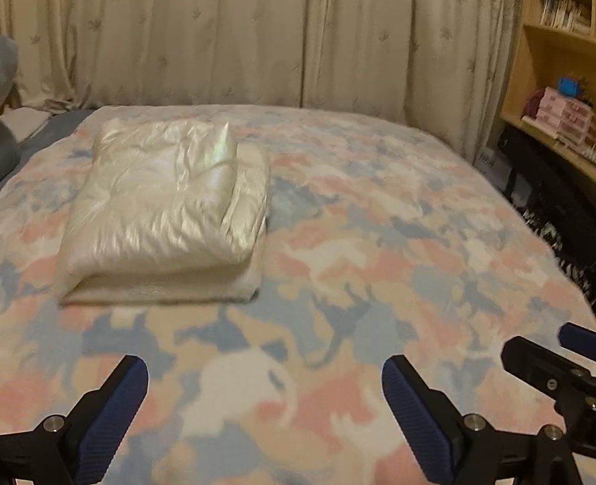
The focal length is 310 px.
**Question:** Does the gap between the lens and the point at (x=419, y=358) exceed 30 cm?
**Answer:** Yes.

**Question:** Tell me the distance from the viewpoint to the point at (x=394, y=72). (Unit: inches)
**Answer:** 57.3 in, roughly.

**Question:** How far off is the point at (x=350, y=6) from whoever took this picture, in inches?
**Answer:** I'd say 49.0 in.

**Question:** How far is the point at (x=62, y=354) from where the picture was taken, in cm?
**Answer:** It's roughly 33.8 cm from the lens.

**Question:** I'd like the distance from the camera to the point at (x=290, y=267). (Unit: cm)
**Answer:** 55.4 cm or so.

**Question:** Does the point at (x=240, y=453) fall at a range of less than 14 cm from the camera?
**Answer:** No.

